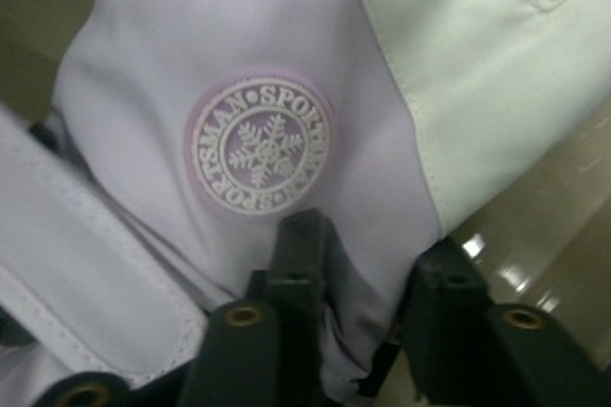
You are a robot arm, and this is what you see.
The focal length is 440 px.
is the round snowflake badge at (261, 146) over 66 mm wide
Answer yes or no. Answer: no
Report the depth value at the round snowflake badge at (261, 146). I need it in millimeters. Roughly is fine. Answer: 83 mm
